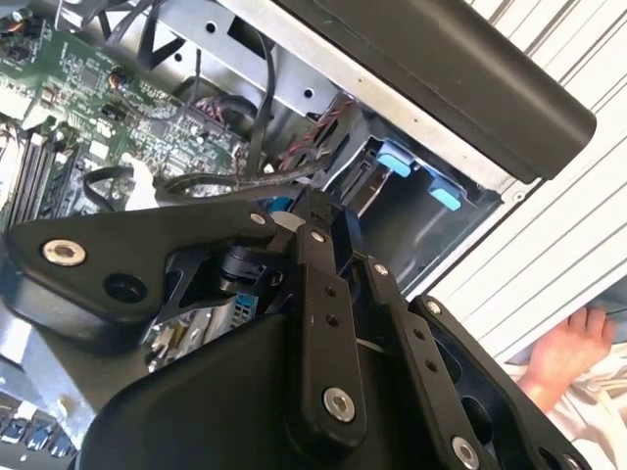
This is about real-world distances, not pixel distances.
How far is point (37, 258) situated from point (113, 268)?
0.012m

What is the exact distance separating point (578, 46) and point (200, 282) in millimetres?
340

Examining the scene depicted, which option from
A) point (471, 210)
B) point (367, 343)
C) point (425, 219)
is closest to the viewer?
point (367, 343)

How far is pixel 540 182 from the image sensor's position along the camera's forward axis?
0.170m

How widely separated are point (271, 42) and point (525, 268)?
1.144ft

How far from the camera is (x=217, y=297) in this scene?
0.106 metres

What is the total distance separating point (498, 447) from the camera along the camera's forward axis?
8.7 cm

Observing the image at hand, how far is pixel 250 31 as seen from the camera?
20.2cm

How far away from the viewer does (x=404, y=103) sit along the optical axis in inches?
5.99

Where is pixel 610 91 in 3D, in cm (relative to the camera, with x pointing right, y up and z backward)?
(24.1, 11.6, -31.1)

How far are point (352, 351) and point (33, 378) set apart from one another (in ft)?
0.186

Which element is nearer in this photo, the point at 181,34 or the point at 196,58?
the point at 181,34

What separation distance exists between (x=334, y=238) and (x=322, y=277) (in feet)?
0.177

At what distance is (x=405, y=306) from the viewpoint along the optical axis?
4.46 inches

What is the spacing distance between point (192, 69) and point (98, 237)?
0.263 m

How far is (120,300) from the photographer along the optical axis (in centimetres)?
6.8

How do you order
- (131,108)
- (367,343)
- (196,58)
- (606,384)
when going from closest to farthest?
(367,343) < (196,58) < (131,108) < (606,384)

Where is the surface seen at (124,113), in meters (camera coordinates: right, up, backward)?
(-0.148, 0.096, -0.304)

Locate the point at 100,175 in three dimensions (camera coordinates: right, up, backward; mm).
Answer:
(-118, 33, -214)

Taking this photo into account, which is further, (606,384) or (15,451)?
(606,384)

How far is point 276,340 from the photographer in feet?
0.264

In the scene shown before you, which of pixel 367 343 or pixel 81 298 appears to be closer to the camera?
pixel 81 298

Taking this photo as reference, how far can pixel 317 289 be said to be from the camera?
0.293 feet
